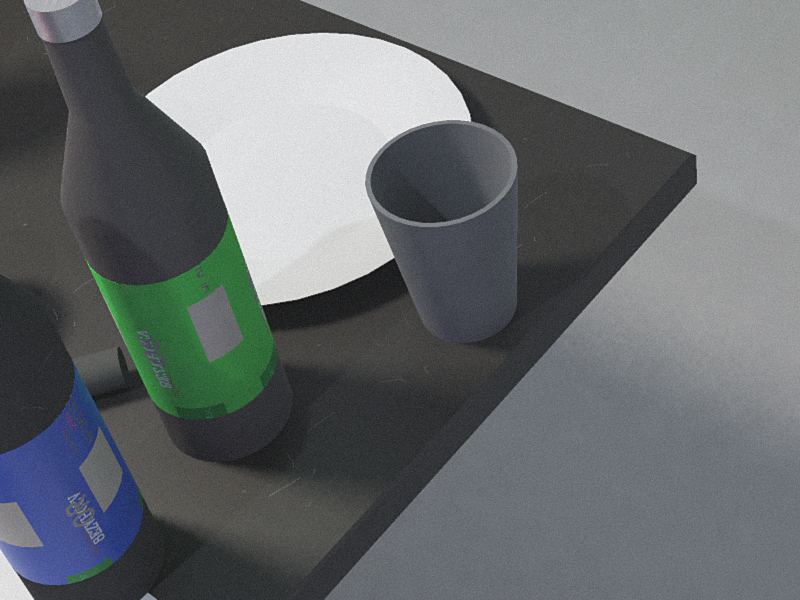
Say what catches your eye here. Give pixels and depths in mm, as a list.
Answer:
- bottle (162, 248): 731 mm

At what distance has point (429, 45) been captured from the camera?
8.084 feet

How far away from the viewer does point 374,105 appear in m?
1.031

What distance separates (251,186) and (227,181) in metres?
0.019

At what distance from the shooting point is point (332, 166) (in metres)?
1.001

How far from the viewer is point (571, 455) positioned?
1874 millimetres

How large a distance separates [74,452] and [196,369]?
0.328ft

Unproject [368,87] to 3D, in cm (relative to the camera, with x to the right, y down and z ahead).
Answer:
(-2.2, -14.6, 104.0)

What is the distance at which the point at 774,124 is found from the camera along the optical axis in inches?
86.79

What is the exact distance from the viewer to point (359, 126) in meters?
1.024

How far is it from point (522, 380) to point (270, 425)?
1.138 m

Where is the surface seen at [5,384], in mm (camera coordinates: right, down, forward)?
(-174, 37, 664)

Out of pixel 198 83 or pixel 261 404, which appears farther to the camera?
pixel 198 83

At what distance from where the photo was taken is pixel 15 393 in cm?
66.9

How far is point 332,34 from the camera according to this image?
3.501 ft

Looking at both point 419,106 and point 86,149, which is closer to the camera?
point 86,149

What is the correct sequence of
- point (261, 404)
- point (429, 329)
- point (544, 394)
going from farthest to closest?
point (544, 394) → point (429, 329) → point (261, 404)

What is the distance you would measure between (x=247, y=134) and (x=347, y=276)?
18.0 cm
